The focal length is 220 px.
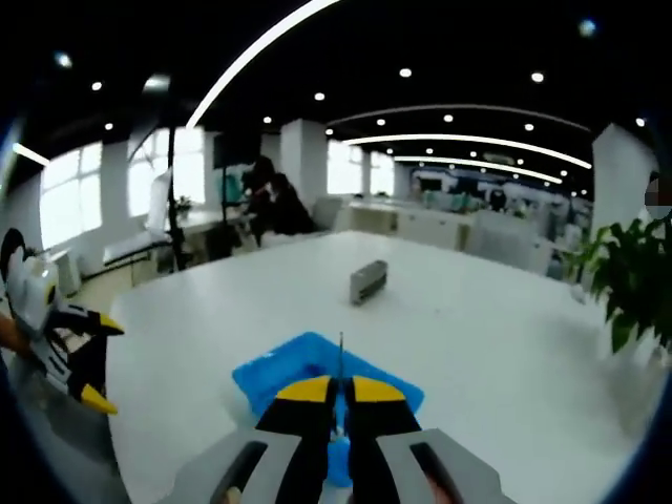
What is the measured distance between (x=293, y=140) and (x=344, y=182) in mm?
1861

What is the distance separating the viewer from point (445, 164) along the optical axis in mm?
4410

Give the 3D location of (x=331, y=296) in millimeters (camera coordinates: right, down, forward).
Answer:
(-17, 64, 495)

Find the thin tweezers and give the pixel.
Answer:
(341,365)

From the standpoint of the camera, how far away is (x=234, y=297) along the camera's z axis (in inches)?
18.56

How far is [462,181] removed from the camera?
396.8 centimetres

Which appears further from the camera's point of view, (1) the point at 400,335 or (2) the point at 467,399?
(1) the point at 400,335

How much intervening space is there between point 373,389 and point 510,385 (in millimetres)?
291

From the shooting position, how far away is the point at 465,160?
156.91 inches

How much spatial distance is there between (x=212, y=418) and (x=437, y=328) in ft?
1.265

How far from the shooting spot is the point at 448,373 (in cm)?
26.7

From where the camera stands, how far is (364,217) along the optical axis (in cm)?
330.8

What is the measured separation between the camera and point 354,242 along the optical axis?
987 mm

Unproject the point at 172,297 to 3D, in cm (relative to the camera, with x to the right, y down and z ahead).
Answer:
(-42.1, 7.6, 44.8)

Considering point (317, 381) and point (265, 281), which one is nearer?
point (317, 381)

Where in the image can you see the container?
(285, 381)

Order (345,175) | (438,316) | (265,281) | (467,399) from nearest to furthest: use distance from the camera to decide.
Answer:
(467,399)
(438,316)
(265,281)
(345,175)

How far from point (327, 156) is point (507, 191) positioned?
12.377 ft

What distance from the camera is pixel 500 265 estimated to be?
0.732 metres
